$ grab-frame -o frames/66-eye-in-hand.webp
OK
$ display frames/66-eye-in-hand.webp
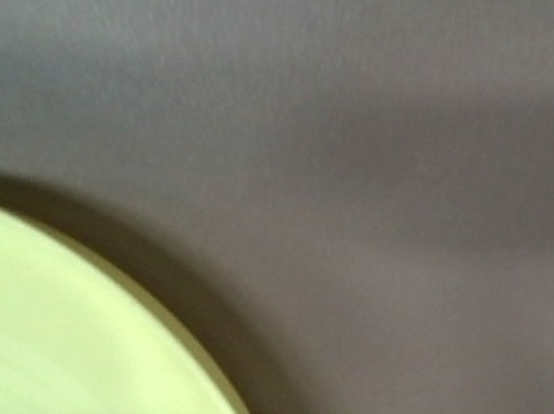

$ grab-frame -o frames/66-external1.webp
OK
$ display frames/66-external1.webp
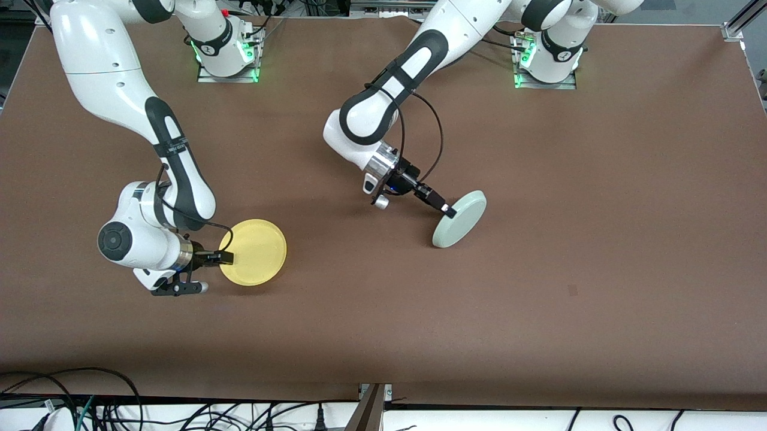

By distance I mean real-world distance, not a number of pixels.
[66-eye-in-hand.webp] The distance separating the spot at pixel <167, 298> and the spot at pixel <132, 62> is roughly 49 mm.
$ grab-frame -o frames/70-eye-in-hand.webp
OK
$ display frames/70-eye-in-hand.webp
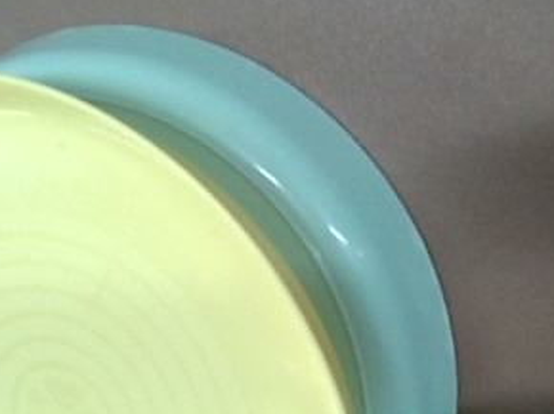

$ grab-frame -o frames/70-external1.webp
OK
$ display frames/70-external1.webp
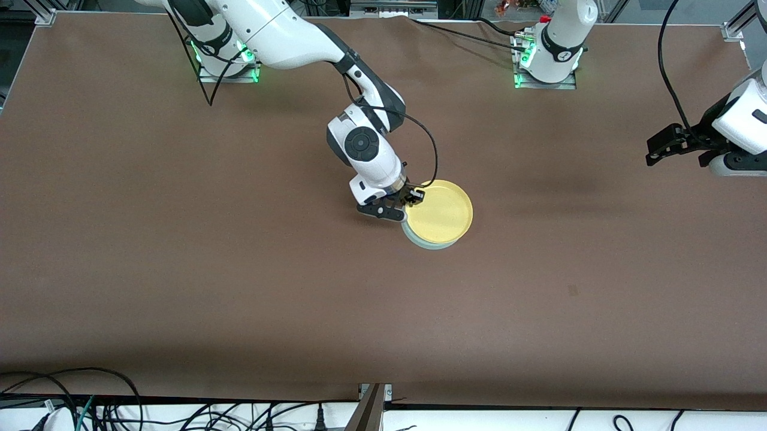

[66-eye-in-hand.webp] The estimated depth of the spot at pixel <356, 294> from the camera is 149 mm.
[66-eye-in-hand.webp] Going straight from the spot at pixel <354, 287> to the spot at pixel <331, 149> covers 28 mm.
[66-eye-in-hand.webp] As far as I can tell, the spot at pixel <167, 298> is 160 mm from the camera.
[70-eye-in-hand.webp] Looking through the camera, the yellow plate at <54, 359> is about 212 mm away.
